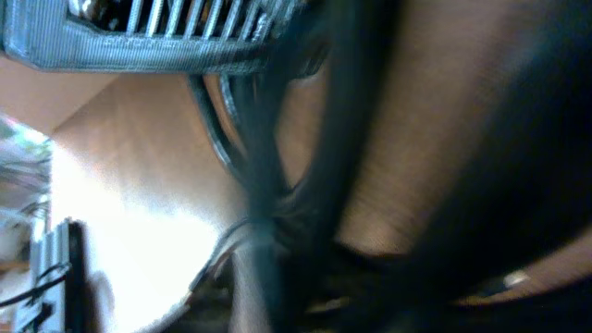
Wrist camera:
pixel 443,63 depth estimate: 12.8 in
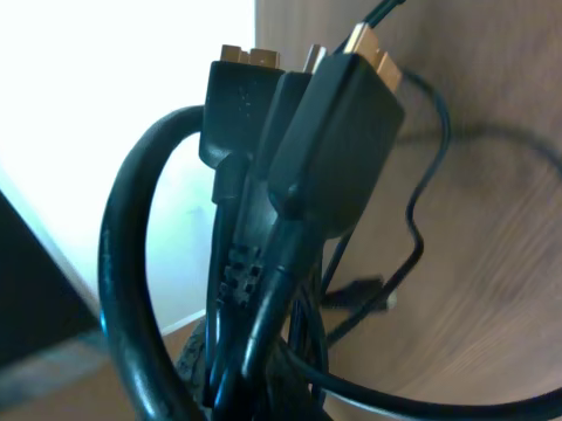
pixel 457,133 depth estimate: 12.0 in
